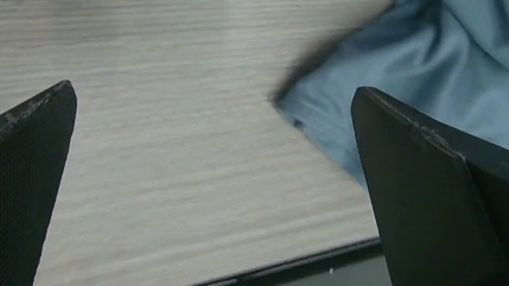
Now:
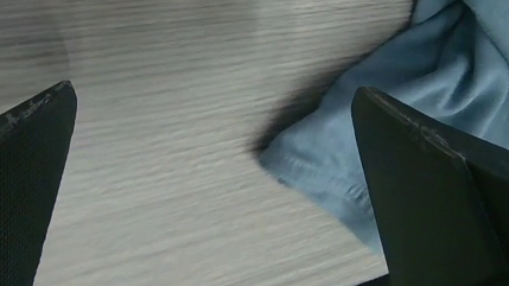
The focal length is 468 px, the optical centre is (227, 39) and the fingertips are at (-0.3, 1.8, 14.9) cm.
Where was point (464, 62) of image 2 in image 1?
[432, 29]
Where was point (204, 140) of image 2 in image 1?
[237, 86]
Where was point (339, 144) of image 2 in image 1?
[340, 93]
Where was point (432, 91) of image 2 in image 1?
[408, 51]
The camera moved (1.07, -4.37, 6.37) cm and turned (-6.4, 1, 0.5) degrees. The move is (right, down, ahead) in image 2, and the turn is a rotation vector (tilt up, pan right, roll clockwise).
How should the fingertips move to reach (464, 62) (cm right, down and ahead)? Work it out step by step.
Same point in image 1: (432, 29)
Lens distortion: small
Corrected for the turn = (432, 29) rotated by (6.4, -1, -0.5) degrees = (424, -25)
Parallax in y = -25 - 62 = -87 px
Pixels from centre = -25 - 39 = -64 px
Depth = (focal length * move down - pixels from centre * move ahead) / parallax = (468 * (-4.37) - (-64) * 6.37) / (-87) = (-2045.16 - (-407.68)) / (-87) = -1637.48 / (-87) = 18.8 cm
Right of the camera = (x - centre x) * depth / focal length = (464 - 227) * 18.8 / 468 = 9.5 cm
Down from the camera = (y - centre y) * depth / focal length = (62 - 39) * 18.8 / 468 = 0.9 cm
Offset = (right, down, depth) - fingertips = (9.5, 0.9, 18.8) - (-0.3, 1.8, 14.9) = (9.8, -0.9, 3.9) cm
Would the fingertips close on that exact spot? no
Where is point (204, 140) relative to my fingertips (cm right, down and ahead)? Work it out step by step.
Same point in image 1: (237, 86)
Lens distortion: small
Corrected for the turn = (237, 86) rotated by (6.4, -1, -0.5) degrees = (229, 34)
Parallax in y = 34 - 140 = -106 px
Pixels from centre = 34 - 39 = -5 px
Depth = (focal length * move down - pixels from centre * move ahead) / parallax = (468 * (-4.37) - (-5) * 6.37) / (-106) = (-2045.16 - (-31.85)) / (-106) = -2013.31 / (-106) = 19.0 cm
Right of the camera = (x - centre x) * depth / focal length = (204 - 227) * 19.0 / 468 = -0.9 cm
Down from the camera = (y - centre y) * depth / focal length = (140 - 39) * 19.0 / 468 = 4.1 cm
Offset = (right, down, depth) - fingertips = (-0.9, 4.1, 19.0) - (-0.3, 1.8, 14.9) = (-0.6, 2.3, 4.1) cm
Would the fingertips close on that exact spot? no
